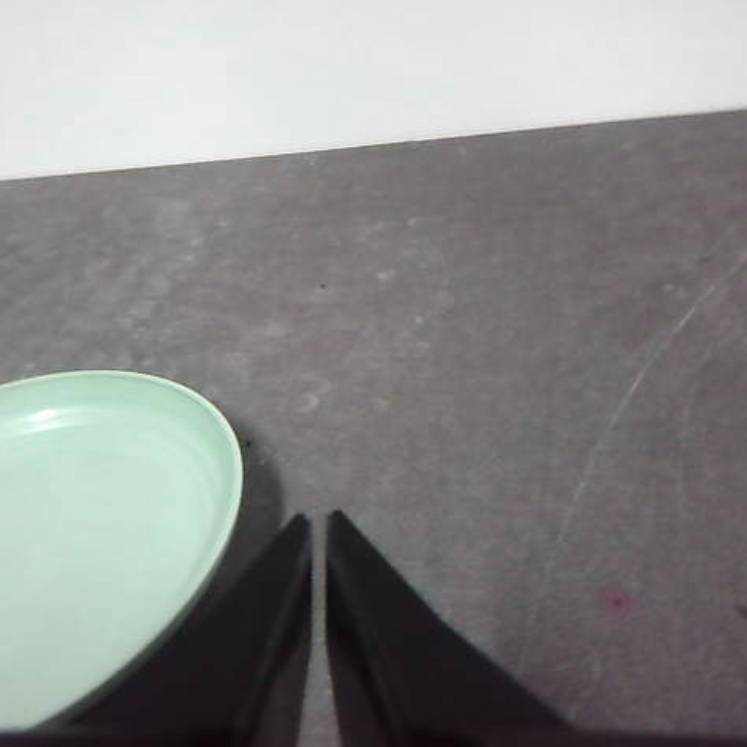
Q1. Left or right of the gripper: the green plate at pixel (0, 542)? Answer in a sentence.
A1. From the hand's current position, the green plate at pixel (0, 542) is to the left.

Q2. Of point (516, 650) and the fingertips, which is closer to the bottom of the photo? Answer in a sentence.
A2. Point (516, 650) is closer to the bottom edge than the fingertips.

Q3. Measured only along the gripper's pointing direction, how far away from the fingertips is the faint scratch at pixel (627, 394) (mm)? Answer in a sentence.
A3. Measured along the approach axis, the fingertips are short of the faint scratch at pixel (627, 394) by 198 mm.

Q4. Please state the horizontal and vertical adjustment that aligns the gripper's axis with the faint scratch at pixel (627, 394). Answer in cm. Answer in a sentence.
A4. The alignment correction needed for the faint scratch at pixel (627, 394) in the gripper's own frame is 14 cm to the right and 6 cm down.

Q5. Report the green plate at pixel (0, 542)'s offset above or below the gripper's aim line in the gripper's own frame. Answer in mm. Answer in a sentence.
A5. The up/down offset of the green plate at pixel (0, 542) from the tool axis, in the end effector's frame, is 107 mm down.

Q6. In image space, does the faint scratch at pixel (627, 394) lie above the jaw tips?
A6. Yes.

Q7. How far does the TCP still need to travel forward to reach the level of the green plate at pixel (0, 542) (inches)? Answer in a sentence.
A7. The fingertips would draw level with the green plate at pixel (0, 542) after a forward move of 6 in.

